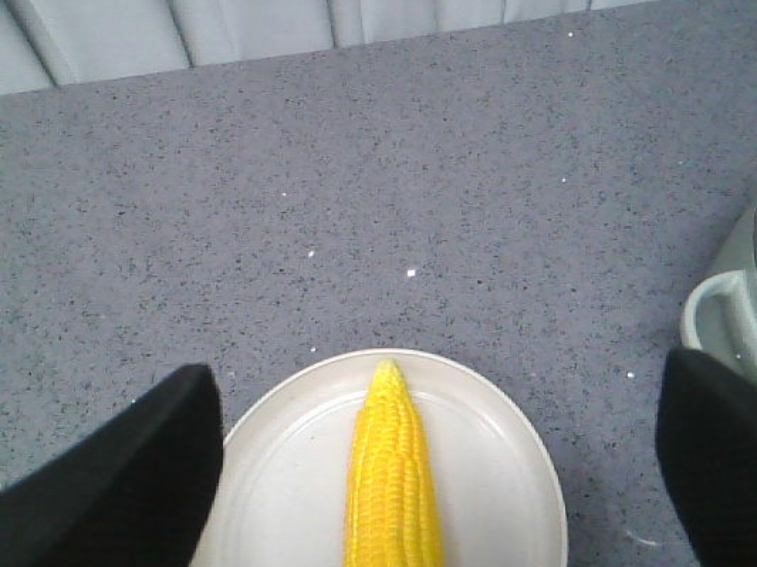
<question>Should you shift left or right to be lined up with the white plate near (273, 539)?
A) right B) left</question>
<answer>B</answer>
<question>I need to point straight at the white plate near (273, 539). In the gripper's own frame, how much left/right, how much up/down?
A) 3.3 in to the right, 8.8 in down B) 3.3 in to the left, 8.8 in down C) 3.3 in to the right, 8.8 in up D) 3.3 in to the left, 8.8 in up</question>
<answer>B</answer>
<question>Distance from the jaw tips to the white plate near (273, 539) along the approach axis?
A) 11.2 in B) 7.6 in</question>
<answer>B</answer>
